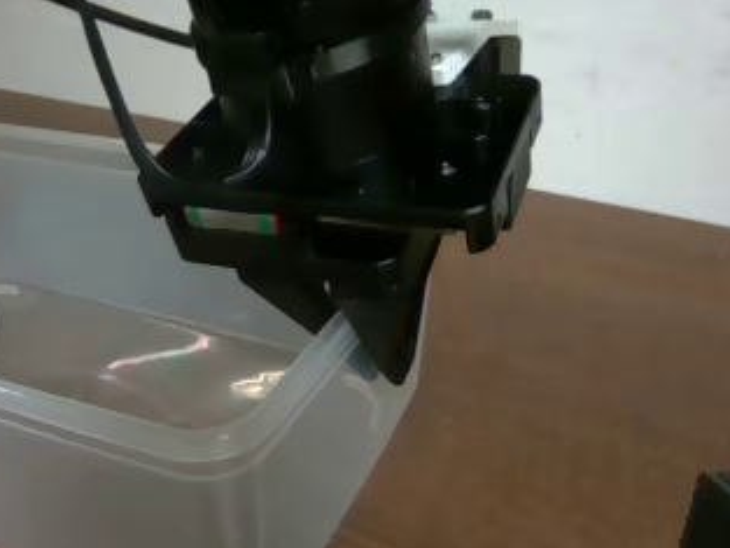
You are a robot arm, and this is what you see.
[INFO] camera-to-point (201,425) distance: 36.3 cm
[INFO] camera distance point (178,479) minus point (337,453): -7.2 cm
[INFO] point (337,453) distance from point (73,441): 9.8 cm
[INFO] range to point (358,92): 17.6 cm
